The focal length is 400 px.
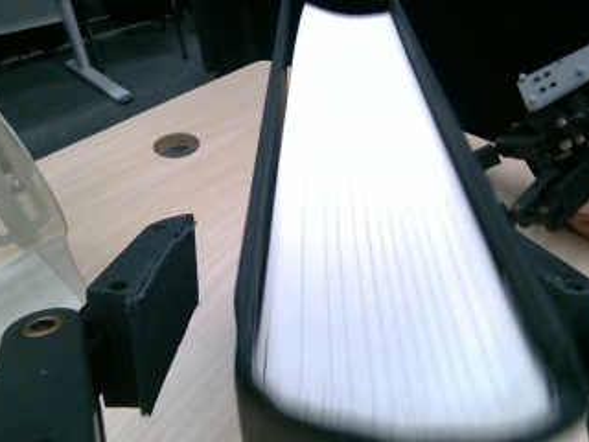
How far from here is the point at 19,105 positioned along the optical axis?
161.6cm

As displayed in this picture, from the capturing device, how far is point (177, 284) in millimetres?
88

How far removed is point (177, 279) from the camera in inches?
3.46

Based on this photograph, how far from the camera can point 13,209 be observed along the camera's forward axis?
0.918ft

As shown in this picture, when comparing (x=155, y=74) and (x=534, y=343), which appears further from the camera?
(x=155, y=74)

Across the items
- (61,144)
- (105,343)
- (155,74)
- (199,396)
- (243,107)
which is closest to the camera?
(105,343)

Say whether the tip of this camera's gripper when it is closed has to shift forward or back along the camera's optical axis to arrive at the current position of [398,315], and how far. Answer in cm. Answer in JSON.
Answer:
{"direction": "back", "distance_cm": 3.6}

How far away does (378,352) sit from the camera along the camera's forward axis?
2.83 inches

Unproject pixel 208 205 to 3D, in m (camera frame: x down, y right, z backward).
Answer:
(-0.015, -0.079, -0.371)

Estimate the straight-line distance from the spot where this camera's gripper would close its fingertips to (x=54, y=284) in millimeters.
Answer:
266

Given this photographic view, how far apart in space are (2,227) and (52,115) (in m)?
1.507

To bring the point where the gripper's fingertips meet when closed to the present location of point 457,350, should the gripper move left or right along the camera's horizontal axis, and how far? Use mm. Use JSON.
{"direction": "right", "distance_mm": 21}

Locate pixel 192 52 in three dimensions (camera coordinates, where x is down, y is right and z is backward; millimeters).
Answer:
(-867, -526, -2045)

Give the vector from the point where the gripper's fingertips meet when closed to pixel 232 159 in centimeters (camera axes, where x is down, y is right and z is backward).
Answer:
(-7.3, -7.4, -31.0)

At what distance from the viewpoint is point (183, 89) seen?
1770mm

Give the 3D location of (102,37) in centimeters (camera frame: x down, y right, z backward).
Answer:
(-98.5, -103.4, -212.4)

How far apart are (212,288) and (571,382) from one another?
10.39 inches

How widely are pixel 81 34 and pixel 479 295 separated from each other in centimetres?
224.5

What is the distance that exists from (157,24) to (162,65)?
0.521 meters

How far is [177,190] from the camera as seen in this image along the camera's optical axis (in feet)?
1.254

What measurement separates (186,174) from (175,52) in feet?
6.213

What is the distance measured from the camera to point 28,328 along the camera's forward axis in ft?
0.215

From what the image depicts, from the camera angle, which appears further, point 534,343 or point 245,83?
point 245,83

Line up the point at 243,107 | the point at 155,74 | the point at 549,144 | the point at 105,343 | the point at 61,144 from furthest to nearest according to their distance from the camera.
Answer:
1. the point at 155,74
2. the point at 61,144
3. the point at 243,107
4. the point at 549,144
5. the point at 105,343

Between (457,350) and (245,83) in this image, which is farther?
(245,83)

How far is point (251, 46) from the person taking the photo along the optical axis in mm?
1563

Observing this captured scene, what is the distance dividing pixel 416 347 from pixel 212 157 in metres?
0.379
